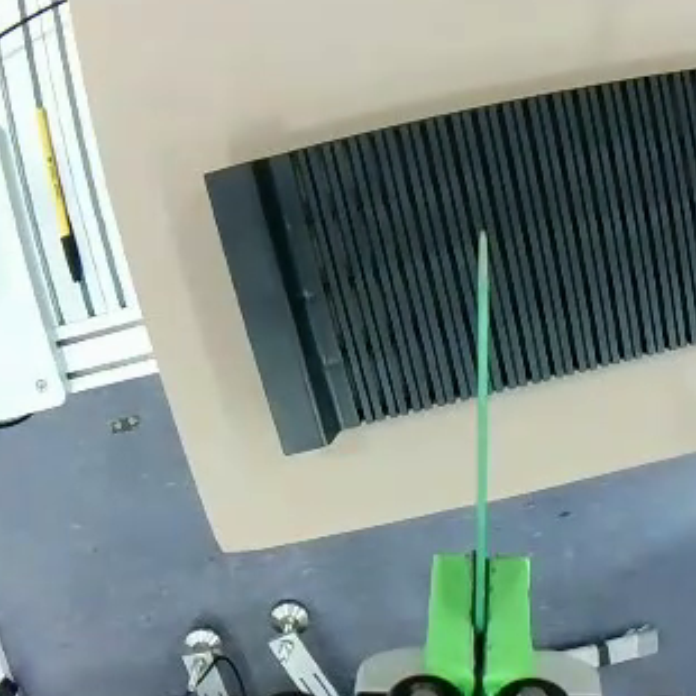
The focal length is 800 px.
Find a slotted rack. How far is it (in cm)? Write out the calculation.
Pixel: (600, 243)
Edges: (559, 93), (625, 359)
Size in pixels = sqrt((625 - 559)**2 + (359 - 93)**2) = 274 px
Physical size ~ 17.7 cm
Distance = focal length * physical size / size in pixels = 800 * 17.7 / 274 = 51.7 cm
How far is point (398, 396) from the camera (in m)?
0.514
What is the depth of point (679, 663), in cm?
172.0
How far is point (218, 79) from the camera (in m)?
0.462
